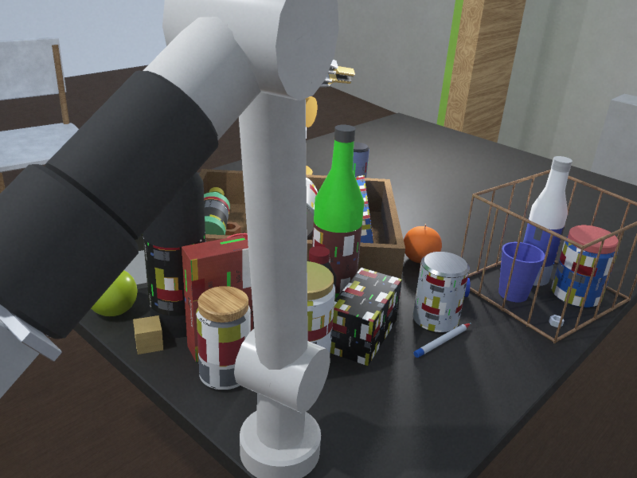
Find the distance between the can at column 440, row 291 and the camera. Report lengths in mm. Reply in plain English. Answer: I'd estimate 931 mm.
Which one's nearer, the bottle at column 340, row 210 or the jar at column 221, row 334? Reply in plain English. Answer: The nearer one is the jar.
What's the front-to-back distance from the block at column 148, row 334 to the spot at column 497, row 319, relative to the camera, in mm? Reply in plain English. Answer: 134 mm, approximately.
How far from the camera would you say the spot at column 255, row 209 is, in mm? Reply in plain English. Answer: About 542 mm from the camera.
Depth estimate for the spot at column 307, row 197, please. Report lengths in mm. Reply in plain English. Answer: I'd estimate 1186 mm.
Is the spot at column 87, row 134 more distant from the camera than 780 mm? (Y/N) Answer: N
